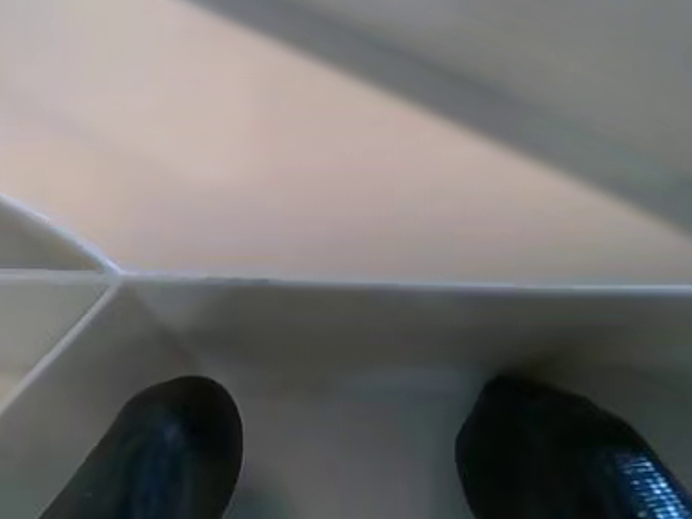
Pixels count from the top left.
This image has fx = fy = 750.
Query: Depth of pixel (x=340, y=216) from the viewer?
Options: 7.3 cm | 12.1 cm | 4.4 cm
Result: 12.1 cm
Query: Estimate depth: pixel (x=375, y=231).
Options: 22.6 cm | 3.3 cm | 11.8 cm | 6.2 cm
Result: 11.8 cm
Query: I need to know which of pixel (x=373, y=463) and pixel (x=360, y=209) is farther from the camera.
Options: pixel (x=373, y=463) | pixel (x=360, y=209)
Result: pixel (x=360, y=209)
Query: What's the z-distance of pixel (x=4, y=424) from the camera?
Options: 18.1 cm | 9.2 cm
Result: 9.2 cm
Query: Give the 3D distance separating pixel (x=340, y=216) and pixel (x=59, y=152).
Options: 7.6 cm | 5.3 cm
Result: 5.3 cm
Query: I want to know how far pixel (x=59, y=152) is from the camera.
Options: 18.9 cm | 13.0 cm
Result: 13.0 cm
